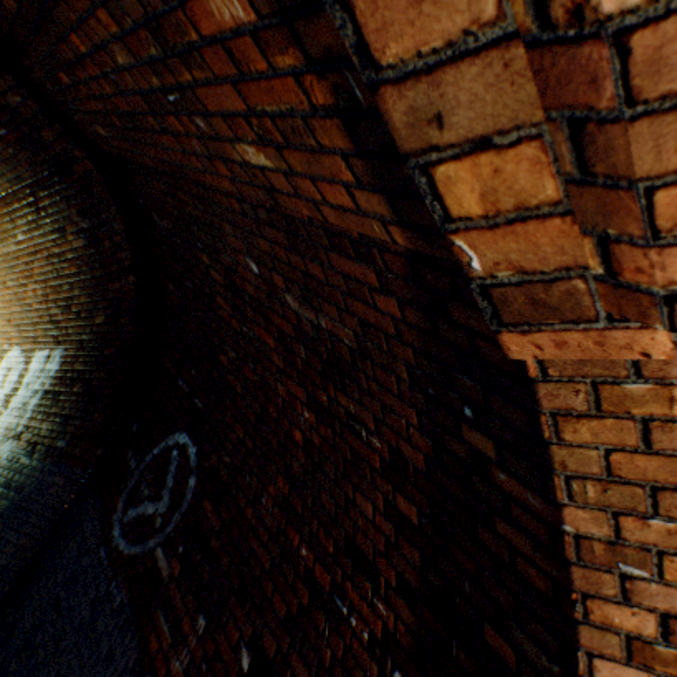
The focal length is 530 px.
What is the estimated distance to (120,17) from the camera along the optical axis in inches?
64.3

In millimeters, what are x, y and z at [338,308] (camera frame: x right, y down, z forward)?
(10, -121, 2207)

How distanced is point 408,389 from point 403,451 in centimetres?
31

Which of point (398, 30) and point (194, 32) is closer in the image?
point (398, 30)

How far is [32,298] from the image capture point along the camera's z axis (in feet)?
25.2

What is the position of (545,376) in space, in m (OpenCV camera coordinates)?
(0.42, 0.08, 1.03)

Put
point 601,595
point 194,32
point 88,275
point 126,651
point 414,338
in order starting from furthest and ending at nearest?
point 88,275 → point 126,651 → point 414,338 → point 194,32 → point 601,595

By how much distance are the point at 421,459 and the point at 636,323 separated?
50.2 inches

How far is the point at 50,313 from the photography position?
733 cm

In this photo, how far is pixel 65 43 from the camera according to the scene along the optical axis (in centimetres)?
254

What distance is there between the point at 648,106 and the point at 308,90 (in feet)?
2.27

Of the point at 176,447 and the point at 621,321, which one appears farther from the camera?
the point at 176,447

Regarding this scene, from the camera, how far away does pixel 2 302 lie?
8.39 metres

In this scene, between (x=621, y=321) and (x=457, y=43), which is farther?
(x=621, y=321)

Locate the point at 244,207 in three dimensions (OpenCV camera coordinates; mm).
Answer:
(-443, -628, 2618)

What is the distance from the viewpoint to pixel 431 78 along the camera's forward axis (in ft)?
2.19

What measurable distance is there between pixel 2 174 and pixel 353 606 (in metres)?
6.36

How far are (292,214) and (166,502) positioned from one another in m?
2.89

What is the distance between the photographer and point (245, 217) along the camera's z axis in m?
2.70

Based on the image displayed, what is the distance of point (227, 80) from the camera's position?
53.2 inches

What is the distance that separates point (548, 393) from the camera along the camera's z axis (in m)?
1.05

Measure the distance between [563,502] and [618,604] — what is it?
28 cm

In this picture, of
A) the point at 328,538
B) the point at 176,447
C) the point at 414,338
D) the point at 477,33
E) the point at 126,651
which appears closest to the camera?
the point at 477,33
